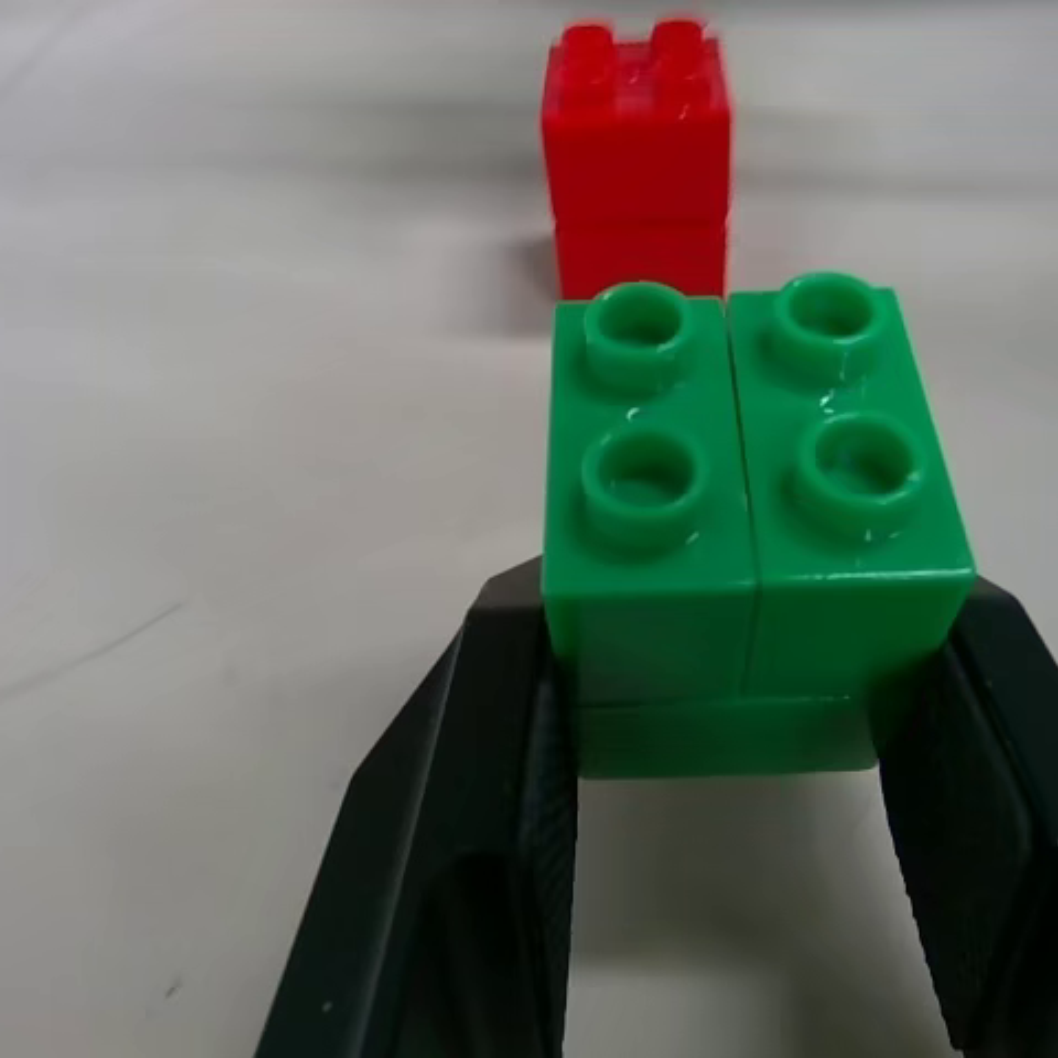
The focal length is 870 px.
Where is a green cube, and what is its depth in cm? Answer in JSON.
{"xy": [646, 560], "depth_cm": 6.8}
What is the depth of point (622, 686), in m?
0.077
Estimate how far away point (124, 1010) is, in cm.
9.7
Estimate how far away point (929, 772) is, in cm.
7.5
